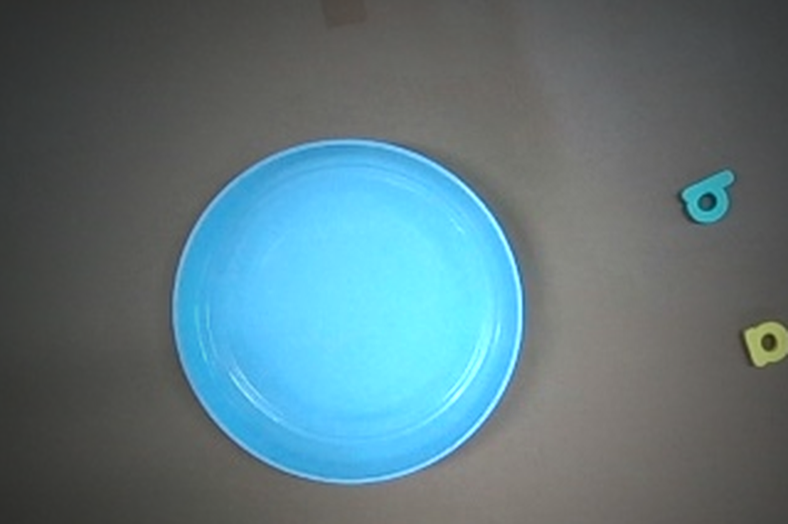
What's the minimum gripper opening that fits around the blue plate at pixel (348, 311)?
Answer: 7.8 inches
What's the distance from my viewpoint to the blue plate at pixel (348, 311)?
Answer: 22.1 inches
